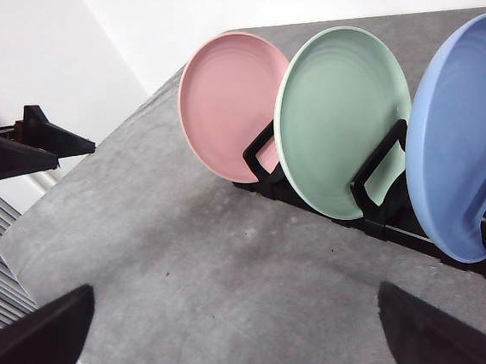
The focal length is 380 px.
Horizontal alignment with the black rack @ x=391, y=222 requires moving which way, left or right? right
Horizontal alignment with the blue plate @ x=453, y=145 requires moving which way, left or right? right
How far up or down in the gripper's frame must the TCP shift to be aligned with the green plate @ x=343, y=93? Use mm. up 32 mm
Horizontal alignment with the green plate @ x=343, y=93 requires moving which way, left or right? right
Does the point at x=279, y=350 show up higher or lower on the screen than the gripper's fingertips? lower
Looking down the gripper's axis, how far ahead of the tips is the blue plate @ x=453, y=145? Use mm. 220 mm
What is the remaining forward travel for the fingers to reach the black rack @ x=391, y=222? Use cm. 27.1 cm
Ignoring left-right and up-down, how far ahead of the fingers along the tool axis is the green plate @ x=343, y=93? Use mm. 330 mm
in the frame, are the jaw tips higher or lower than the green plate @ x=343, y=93 lower
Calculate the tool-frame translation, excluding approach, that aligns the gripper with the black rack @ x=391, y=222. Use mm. right 165 mm and down 95 mm
